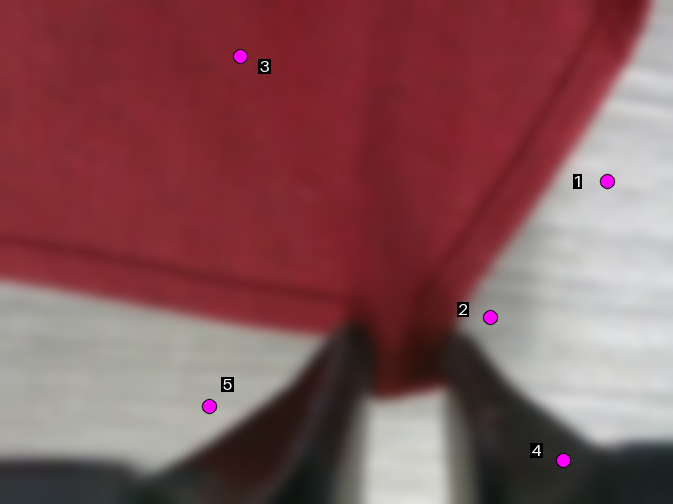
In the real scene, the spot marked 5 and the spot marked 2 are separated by 0.065 meters, point to point.
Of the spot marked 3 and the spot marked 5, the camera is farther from the spot marked 5.
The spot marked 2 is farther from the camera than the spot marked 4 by 0.072 meters.
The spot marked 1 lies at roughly 0.133 meters from the camera.
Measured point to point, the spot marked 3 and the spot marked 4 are 0.090 meters apart.
